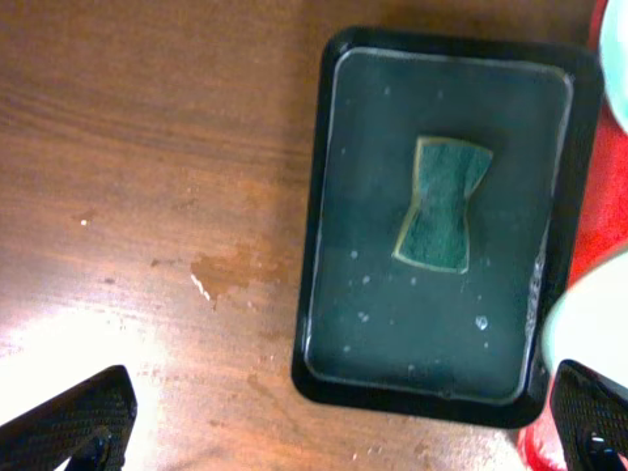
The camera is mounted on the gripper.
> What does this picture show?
It shows a wooden table from above with a dark tray holding a green sponge-like piece, some pale rounded items on something red at the right, and black gripper tips at the bottom corners.
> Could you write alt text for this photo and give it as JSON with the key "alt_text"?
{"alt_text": "Top-down view of a black rectangular tray holding a green bow-tie-shaped sponge, on a wet wooden table beside a red cloth and pale dishes."}
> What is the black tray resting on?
The black tray is resting on a brown wooden surface.
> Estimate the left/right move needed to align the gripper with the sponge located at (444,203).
Right: 74 mm
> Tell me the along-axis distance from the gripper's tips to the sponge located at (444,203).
233 mm
